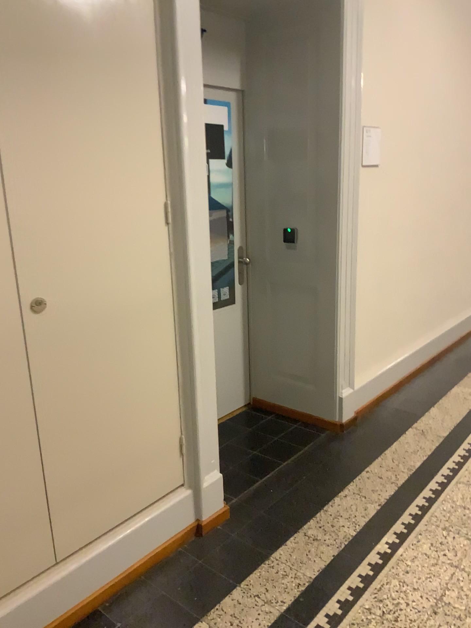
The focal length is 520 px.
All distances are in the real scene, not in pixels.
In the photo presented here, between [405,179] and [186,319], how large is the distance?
2118mm

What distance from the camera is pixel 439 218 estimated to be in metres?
4.01

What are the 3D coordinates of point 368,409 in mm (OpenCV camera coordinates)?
(859, 660, 3357)

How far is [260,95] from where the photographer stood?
9.78ft

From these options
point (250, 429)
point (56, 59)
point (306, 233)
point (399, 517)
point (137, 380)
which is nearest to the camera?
point (56, 59)

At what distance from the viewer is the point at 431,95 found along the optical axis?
3.65m

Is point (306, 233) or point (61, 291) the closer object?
point (61, 291)

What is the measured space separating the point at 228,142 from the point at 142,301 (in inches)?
62.0

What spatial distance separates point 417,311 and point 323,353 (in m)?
1.24

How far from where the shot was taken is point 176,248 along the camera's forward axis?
198cm

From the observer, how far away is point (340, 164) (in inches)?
110

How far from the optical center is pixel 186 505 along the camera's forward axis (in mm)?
2197

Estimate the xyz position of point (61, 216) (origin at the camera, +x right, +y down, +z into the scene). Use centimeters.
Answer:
(-53, -28, 160)

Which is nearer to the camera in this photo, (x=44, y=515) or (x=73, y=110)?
(x=73, y=110)

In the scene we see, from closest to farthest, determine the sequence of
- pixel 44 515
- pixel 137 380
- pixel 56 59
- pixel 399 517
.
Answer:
1. pixel 56 59
2. pixel 44 515
3. pixel 137 380
4. pixel 399 517

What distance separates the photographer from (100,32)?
1612 millimetres

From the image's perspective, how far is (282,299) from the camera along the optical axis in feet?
10.5

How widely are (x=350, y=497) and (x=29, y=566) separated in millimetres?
1435

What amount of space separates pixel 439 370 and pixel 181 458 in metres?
2.56

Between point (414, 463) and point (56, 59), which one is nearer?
point (56, 59)

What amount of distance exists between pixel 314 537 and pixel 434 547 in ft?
1.60

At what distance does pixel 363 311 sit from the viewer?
325cm

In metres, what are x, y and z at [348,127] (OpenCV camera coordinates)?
(0.61, -0.95, 2.77)
